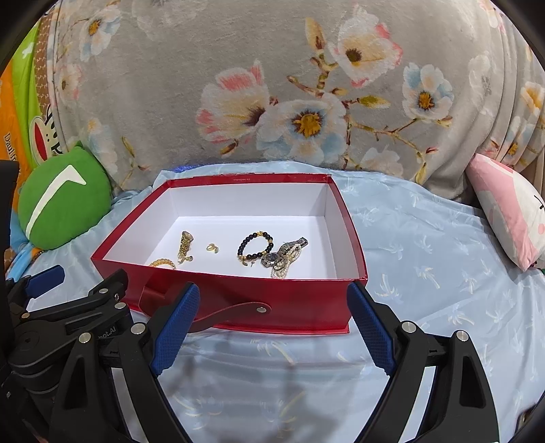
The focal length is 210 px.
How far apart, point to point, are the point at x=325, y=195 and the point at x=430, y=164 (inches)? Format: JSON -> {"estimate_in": 13.2}
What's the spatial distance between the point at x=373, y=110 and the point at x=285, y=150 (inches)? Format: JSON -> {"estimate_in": 9.3}
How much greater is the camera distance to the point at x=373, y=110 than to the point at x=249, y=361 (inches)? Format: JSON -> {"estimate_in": 7.9}
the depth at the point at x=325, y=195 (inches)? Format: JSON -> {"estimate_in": 15.1}
